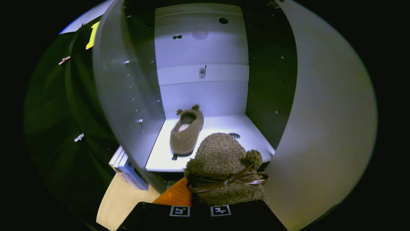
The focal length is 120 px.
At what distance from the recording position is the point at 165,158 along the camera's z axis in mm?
280

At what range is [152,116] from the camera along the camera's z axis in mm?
343

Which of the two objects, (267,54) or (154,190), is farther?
(154,190)

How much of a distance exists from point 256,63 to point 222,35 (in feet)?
0.564

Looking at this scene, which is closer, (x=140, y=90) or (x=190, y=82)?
(x=140, y=90)

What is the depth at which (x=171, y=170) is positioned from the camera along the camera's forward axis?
25.1 centimetres

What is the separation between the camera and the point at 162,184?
32.1 cm

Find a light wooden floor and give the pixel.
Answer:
[120,204]

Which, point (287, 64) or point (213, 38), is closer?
point (287, 64)

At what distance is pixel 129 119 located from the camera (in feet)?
0.706

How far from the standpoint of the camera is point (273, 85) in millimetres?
278

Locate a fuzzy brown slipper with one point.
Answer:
[221,159]

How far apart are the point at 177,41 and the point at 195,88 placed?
0.713ft

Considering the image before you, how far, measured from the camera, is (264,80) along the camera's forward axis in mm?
318

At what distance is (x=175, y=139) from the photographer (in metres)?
0.267

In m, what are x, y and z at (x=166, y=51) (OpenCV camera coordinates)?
(-0.134, -0.264, 0.366)

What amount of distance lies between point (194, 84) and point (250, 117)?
0.260 meters

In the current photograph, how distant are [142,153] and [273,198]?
0.378m

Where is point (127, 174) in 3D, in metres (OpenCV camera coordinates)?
(-0.290, 0.244, 0.338)

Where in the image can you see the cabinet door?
(328, 125)

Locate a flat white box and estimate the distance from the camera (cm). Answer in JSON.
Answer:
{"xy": [128, 170], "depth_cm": 33.1}
